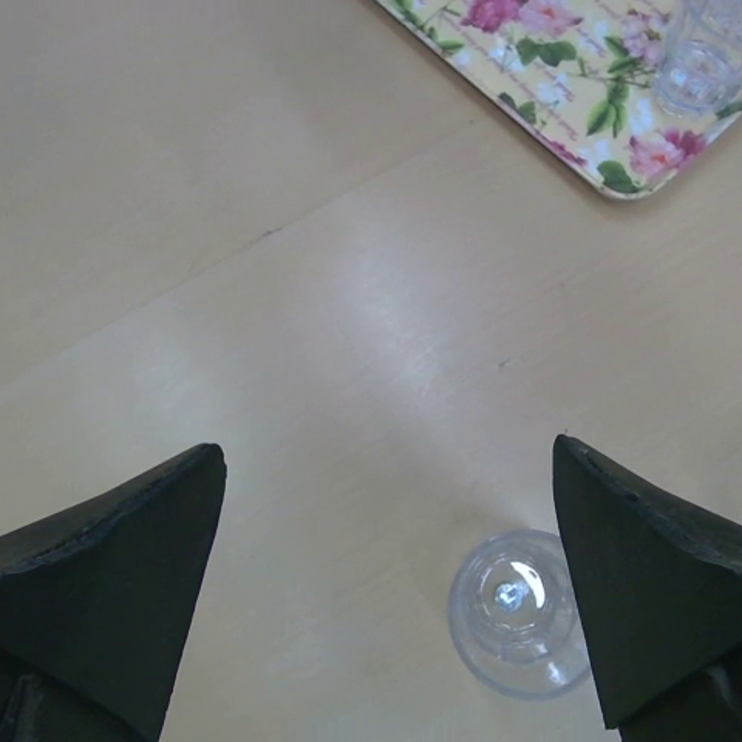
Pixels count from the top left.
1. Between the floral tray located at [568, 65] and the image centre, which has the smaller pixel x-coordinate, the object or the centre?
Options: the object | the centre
the centre
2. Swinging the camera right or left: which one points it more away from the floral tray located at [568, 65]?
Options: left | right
left
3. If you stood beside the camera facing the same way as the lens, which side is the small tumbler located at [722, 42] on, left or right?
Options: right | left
right
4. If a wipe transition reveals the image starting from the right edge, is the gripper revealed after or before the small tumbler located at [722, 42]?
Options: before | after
after
